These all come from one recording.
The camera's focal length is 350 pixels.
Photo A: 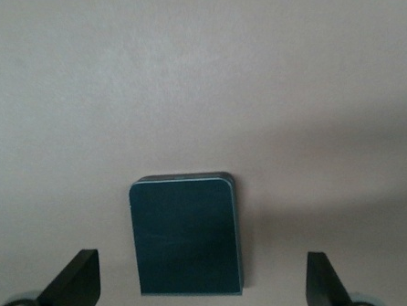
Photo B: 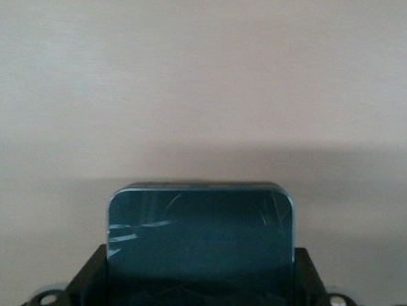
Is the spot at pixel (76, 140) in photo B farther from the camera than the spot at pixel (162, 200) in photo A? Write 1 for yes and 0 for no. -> 0
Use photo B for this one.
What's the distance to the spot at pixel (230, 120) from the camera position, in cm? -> 19.7 centimetres.
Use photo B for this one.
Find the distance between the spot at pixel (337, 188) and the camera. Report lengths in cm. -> 20.1 centimetres.
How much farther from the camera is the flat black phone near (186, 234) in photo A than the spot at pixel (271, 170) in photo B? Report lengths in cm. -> 4.1 centimetres.
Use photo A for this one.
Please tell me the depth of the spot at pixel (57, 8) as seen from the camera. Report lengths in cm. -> 25.0 centimetres.
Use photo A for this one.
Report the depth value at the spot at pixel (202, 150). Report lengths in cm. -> 24.5 centimetres.
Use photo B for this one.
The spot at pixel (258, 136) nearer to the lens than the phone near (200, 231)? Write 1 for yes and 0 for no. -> 0
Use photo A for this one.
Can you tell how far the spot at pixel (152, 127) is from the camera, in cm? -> 24.9 centimetres.
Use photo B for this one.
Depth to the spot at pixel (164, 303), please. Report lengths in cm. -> 13.9 centimetres.
